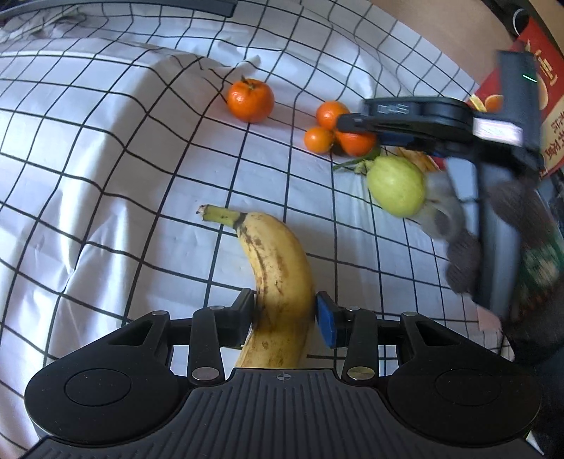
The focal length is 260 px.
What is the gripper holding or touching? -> The gripper's jaws are around a yellow banana.
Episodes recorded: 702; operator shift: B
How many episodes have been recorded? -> 702 episodes have been recorded.
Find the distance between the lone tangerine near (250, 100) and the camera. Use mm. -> 223 mm
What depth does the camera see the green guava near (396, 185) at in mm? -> 228 mm
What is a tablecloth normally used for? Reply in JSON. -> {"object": "tablecloth", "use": "covering and protecting a table"}
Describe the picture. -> A black gripper reaches around a banana on a white cloth with a dark grid pattern, with orange and green fruit and a second blurred gripper further back.
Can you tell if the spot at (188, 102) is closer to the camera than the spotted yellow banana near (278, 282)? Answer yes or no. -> No
